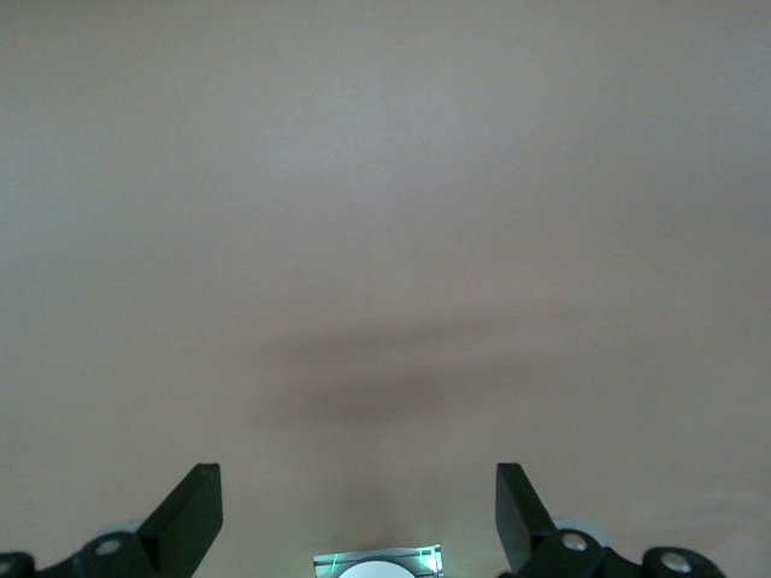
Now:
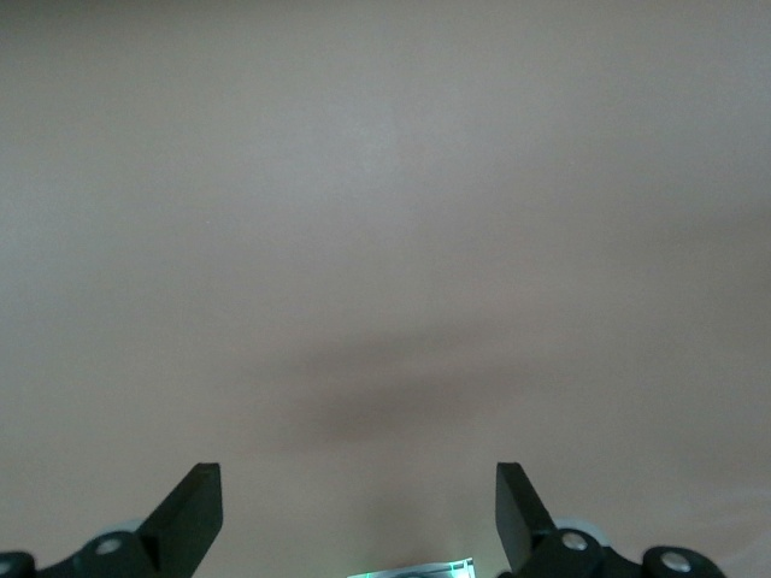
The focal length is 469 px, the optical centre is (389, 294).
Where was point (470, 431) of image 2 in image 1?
[445, 419]
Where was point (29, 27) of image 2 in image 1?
out of view
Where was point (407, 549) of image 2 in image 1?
[375, 534]
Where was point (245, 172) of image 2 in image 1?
[226, 141]
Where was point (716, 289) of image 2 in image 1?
[704, 289]
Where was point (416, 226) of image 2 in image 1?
[400, 207]
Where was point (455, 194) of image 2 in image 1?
[443, 175]
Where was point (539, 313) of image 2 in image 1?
[521, 303]
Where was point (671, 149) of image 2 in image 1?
[669, 141]
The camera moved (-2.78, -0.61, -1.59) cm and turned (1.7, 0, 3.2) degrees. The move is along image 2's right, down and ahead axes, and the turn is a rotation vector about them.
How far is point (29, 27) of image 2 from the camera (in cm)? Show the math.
In image 1: out of view, so can't triangulate
Depth by eye ≈ 58.3 cm
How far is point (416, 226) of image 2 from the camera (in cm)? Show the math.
In image 1: (400, 207)
Lens distortion: small
Without the rotation = (400, 207) rotated by (-1.7, 0, -3.2) degrees = (395, 221)
Shift in x = 395 - 416 = -21 px
Pixels from centre = 395 - 389 = 6 px
Depth = (focal length * move right - pixels from centre * move ahead) / shift = (469 * (-2.78) - 6 * (-1.59)) / (-21) = (-1303.82 - (-9.54)) / (-21) = -1294.28 / (-21) = 61.6 cm
